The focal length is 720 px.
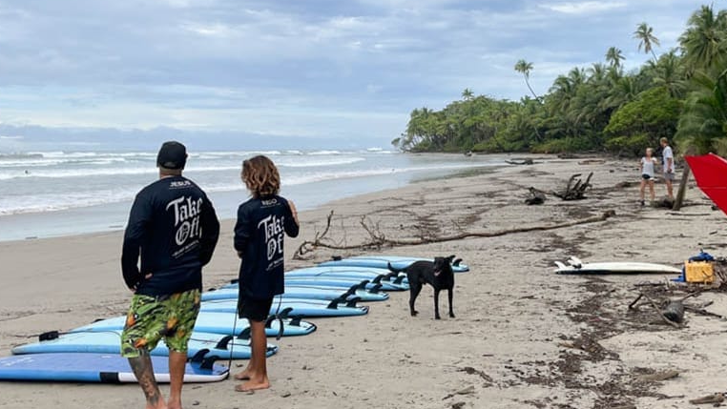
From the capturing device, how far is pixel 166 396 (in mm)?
5064

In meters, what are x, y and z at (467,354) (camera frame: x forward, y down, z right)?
(5.87, 1.22, 0.85)

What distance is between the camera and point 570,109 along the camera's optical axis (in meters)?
74.9

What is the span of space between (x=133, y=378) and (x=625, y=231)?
34.9 feet

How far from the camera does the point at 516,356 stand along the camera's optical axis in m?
5.76

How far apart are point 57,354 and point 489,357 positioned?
344cm

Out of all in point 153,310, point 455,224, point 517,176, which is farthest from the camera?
point 517,176

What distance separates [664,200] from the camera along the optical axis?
1778cm

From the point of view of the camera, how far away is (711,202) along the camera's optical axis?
720 inches

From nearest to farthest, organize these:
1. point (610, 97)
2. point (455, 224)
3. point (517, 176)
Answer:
1. point (455, 224)
2. point (517, 176)
3. point (610, 97)

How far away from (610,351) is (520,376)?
3.37 feet

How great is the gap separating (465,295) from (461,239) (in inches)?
204

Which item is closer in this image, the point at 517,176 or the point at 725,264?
the point at 725,264

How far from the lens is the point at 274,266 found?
504cm

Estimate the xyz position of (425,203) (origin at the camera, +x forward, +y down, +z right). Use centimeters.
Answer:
(2239, -3, 196)

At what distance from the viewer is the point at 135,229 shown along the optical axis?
13.9 feet

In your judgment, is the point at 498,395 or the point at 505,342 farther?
the point at 505,342

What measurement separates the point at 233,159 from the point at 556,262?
6714 centimetres

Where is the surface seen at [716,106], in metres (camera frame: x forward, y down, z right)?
(33.59, -4.72, 17.00)

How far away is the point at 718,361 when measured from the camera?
5349 millimetres

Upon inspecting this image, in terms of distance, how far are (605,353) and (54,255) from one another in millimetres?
11076

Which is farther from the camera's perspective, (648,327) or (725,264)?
(725,264)

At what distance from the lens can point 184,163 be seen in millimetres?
4746
